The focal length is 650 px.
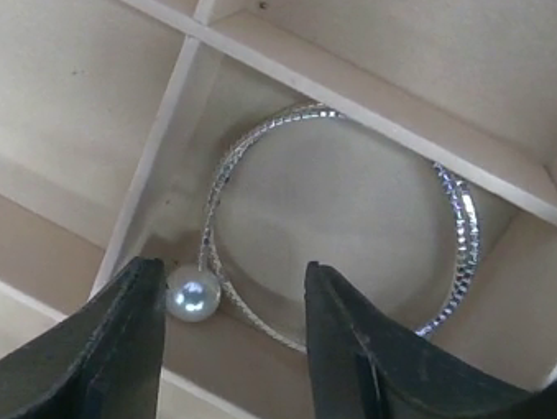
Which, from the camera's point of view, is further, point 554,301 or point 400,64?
point 400,64

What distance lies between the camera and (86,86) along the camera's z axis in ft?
0.540

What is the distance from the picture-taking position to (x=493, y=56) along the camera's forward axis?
5.64 inches

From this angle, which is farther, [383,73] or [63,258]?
[63,258]

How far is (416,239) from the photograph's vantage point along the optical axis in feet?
0.539

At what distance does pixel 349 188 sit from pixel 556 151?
48 millimetres

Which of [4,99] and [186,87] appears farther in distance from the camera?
[4,99]

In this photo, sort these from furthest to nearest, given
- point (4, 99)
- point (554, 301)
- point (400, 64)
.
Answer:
1. point (4, 99)
2. point (400, 64)
3. point (554, 301)

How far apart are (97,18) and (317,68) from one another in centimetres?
6.0

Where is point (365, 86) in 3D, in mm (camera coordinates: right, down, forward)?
(19, -27, 140)

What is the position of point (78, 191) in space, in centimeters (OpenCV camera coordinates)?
(-5.6, -0.5, 17.8)

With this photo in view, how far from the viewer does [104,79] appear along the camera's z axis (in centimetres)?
16.3

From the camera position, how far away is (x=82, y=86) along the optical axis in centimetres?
16.5

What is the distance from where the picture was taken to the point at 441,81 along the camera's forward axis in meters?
0.148

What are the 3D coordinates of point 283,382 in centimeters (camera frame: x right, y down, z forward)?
(0.1, 4.5, 17.2)

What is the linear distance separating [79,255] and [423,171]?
0.095 m

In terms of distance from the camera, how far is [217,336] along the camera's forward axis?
0.575 feet

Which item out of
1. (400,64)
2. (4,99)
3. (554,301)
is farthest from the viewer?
(4,99)

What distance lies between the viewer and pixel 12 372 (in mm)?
79

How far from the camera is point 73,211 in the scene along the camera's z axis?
0.181 metres

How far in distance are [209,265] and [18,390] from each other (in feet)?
0.350

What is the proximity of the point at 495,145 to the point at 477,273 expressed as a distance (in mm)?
34

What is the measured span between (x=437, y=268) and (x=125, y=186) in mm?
85
